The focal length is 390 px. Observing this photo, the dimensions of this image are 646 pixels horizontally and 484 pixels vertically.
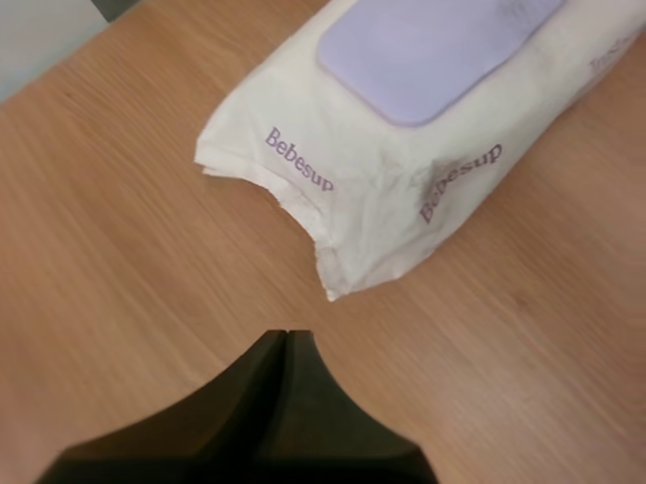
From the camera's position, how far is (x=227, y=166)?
207 millimetres

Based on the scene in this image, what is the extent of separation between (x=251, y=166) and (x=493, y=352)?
162 millimetres

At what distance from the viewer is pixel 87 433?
0.719ft

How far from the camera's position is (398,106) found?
0.527 feet

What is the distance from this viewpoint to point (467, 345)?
0.700 feet

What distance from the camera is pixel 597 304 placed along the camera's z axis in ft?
0.704

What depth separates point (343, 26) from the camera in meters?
0.179

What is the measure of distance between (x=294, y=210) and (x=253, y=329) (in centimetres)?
7.6

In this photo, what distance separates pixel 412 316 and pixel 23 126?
293 millimetres

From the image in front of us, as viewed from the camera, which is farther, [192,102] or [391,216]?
[192,102]

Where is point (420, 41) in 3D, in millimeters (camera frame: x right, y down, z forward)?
(39, -86, 168)

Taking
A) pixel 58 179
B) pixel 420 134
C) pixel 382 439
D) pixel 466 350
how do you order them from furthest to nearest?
pixel 58 179, pixel 466 350, pixel 420 134, pixel 382 439

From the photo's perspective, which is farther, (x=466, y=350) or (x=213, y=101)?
(x=213, y=101)

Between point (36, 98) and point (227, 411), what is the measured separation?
31.1 cm

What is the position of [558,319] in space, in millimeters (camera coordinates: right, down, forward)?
(125, 43, 214)

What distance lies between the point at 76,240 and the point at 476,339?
0.820 feet

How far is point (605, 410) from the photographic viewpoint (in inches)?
7.86

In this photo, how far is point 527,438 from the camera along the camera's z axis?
0.199 meters

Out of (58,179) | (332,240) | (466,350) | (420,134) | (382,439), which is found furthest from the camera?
(58,179)

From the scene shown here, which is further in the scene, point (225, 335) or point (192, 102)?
point (192, 102)

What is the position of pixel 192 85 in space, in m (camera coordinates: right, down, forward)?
(-0.095, -0.108, 0.269)

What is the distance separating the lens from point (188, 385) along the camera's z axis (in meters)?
0.220

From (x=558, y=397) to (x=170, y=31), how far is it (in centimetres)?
34.1
